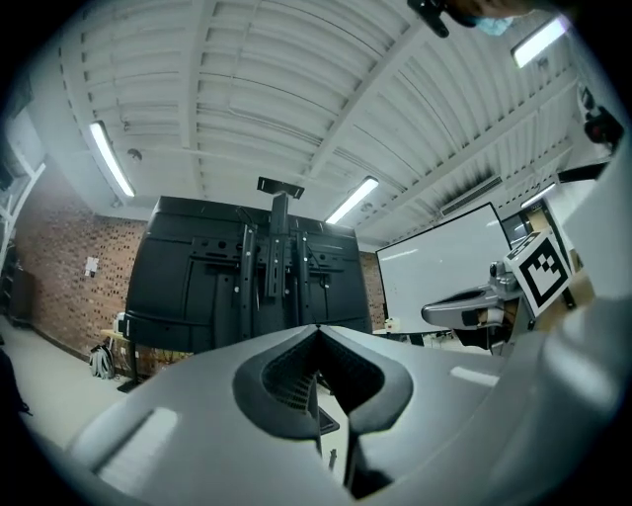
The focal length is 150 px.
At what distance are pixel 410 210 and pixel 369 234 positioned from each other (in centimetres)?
115.9

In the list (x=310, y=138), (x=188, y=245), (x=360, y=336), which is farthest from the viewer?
(x=310, y=138)

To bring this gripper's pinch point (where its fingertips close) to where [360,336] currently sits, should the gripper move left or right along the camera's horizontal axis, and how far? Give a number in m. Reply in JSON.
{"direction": "right", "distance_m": 0.021}

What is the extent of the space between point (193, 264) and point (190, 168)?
5.680 ft

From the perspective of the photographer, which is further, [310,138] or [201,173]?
[201,173]

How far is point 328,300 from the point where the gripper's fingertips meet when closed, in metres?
0.63

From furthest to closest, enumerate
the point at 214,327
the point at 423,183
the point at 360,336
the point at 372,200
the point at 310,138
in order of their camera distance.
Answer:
the point at 372,200 → the point at 423,183 → the point at 310,138 → the point at 214,327 → the point at 360,336

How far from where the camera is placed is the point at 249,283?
0.47 metres

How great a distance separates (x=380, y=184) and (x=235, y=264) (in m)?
2.44

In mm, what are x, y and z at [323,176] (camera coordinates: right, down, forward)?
(133, -1110, 2016)

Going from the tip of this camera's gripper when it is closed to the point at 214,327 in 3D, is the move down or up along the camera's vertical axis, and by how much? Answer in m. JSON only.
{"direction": "down", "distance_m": 0.217}

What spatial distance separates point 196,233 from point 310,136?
159.4 cm

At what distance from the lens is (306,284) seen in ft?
1.82

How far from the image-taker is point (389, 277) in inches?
55.70

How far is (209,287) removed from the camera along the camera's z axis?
51.3 centimetres

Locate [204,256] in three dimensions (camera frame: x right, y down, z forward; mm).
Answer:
(-397, 12, 472)

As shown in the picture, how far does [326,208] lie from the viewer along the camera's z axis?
263.9 centimetres

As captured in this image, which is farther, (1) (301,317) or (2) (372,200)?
(2) (372,200)

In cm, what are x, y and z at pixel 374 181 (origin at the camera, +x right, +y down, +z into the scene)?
(71.1, -84.4, 158.5)

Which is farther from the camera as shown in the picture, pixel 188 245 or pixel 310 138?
pixel 310 138

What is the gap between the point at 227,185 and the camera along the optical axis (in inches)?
77.59

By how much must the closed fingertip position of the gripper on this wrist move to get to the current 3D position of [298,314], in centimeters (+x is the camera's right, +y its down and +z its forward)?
(-6.4, 17.1, 40.8)

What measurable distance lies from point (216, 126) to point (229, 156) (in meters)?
0.38

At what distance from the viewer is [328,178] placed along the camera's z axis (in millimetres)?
2058

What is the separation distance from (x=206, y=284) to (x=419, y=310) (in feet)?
5.00

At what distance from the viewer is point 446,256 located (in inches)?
39.42

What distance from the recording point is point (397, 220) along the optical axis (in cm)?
316.6
